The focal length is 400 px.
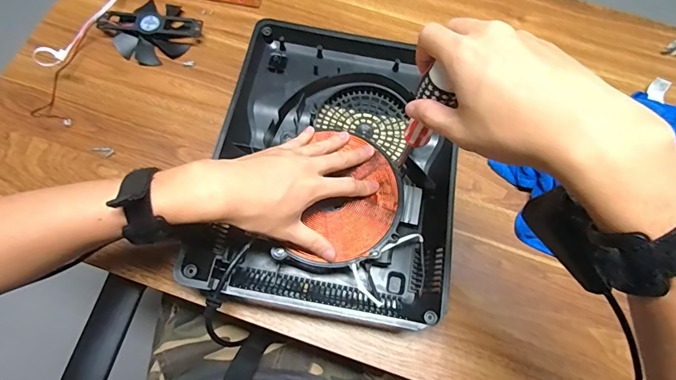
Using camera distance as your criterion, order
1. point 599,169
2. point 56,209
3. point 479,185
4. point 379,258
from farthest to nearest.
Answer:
point 479,185 > point 379,258 > point 56,209 > point 599,169

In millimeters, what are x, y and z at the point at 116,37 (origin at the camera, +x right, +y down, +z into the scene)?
(-306, -210, 554)

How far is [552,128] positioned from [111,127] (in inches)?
20.28

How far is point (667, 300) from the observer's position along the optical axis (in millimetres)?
203

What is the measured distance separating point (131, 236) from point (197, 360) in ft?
0.994

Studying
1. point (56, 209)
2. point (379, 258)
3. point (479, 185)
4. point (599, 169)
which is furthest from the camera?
point (479, 185)

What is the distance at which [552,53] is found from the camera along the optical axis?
9.22 inches

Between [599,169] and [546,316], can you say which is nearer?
[599,169]

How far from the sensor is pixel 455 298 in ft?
1.497

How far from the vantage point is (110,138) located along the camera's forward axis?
515mm

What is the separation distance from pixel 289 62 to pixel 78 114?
0.284 m

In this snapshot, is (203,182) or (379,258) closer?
(203,182)

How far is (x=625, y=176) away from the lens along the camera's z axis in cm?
19.7

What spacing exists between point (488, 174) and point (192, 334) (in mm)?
460

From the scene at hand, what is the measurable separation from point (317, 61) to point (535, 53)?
342 millimetres

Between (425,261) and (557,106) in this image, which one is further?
(425,261)

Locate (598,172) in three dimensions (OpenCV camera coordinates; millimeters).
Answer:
(131, -9, 201)

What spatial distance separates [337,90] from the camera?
517 mm

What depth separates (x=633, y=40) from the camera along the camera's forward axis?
2.012ft

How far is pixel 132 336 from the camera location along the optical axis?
657mm

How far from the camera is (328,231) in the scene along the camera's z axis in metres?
0.423

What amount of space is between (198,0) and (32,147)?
0.301 meters

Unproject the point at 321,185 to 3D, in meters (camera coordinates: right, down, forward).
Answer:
(-0.016, -0.004, 0.384)
